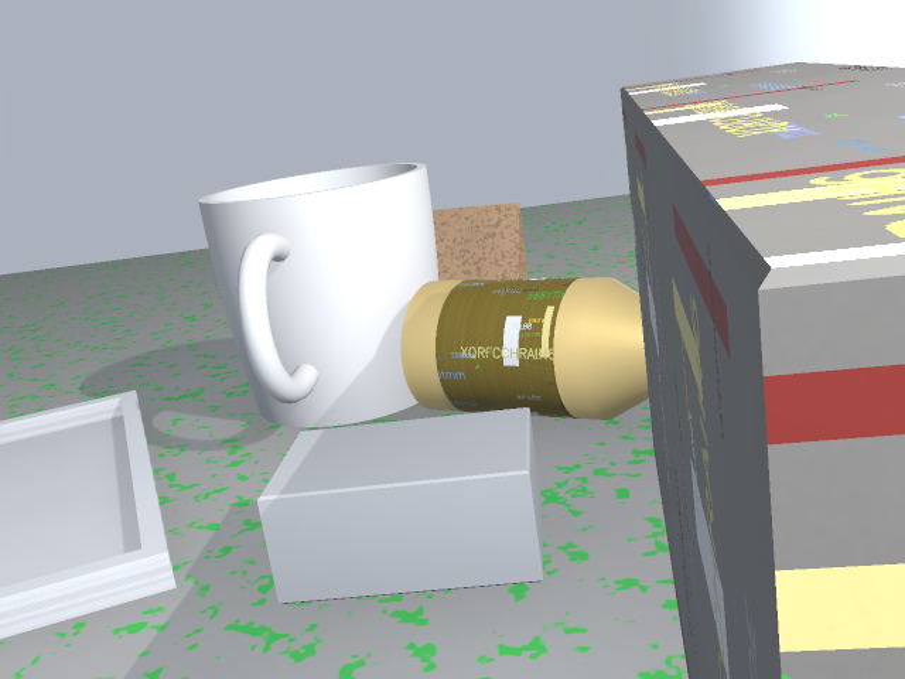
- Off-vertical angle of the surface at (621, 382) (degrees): 16°
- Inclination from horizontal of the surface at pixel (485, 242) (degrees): 67°
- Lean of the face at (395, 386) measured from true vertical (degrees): 9°
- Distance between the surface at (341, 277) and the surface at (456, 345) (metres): 0.051 m
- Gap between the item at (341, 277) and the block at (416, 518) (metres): 0.052 m
